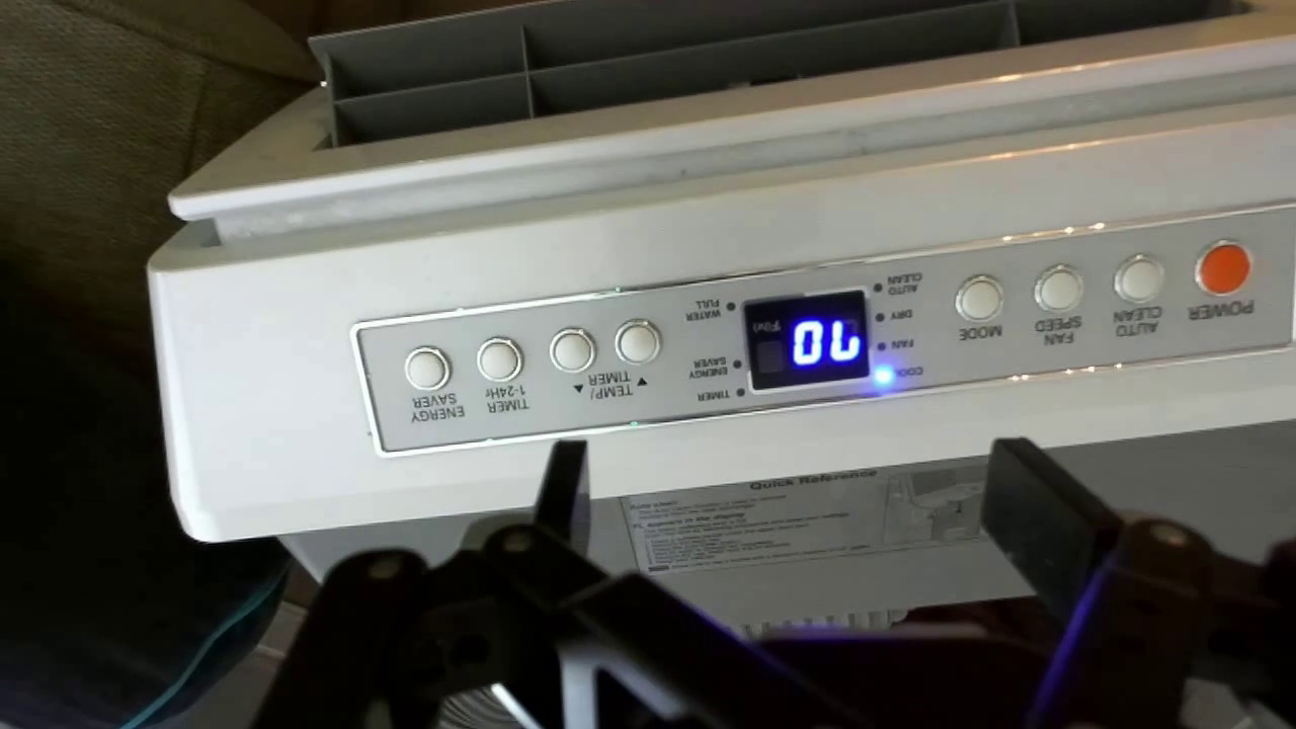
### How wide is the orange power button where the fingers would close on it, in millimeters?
17 mm

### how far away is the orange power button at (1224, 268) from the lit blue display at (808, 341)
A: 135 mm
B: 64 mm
A

